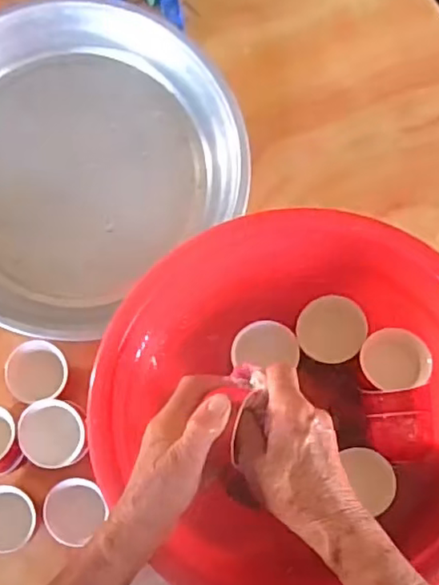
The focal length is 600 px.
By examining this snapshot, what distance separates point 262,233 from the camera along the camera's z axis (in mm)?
496

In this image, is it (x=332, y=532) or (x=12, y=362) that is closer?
(x=332, y=532)

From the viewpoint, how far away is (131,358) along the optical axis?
47.7 centimetres

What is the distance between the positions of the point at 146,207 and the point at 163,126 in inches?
2.97

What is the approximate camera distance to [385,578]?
326 mm

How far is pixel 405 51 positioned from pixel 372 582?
0.499 meters

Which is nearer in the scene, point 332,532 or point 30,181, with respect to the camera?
point 332,532

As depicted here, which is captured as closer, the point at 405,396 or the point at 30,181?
the point at 405,396

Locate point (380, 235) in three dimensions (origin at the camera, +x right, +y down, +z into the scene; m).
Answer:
(0.118, -0.036, 0.484)

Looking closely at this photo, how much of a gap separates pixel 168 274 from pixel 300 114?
246 millimetres

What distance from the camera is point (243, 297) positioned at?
51.9 centimetres

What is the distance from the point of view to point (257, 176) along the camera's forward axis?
0.608 metres

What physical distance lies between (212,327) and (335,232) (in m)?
0.123

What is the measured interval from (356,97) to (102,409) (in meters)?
0.392

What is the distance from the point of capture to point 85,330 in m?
0.540

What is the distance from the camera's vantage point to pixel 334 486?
1.191 feet

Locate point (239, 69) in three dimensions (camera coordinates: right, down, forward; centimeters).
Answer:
(1.5, -20.9, 65.5)

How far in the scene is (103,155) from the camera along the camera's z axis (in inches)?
23.63

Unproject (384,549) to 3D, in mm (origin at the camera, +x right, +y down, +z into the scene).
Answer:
(98, 153, 339)

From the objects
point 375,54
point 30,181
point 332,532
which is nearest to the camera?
point 332,532

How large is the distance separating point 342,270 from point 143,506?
253 millimetres

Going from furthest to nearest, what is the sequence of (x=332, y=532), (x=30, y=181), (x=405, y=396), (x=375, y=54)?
1. (x=375, y=54)
2. (x=30, y=181)
3. (x=405, y=396)
4. (x=332, y=532)

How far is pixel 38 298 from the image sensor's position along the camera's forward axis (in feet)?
1.774
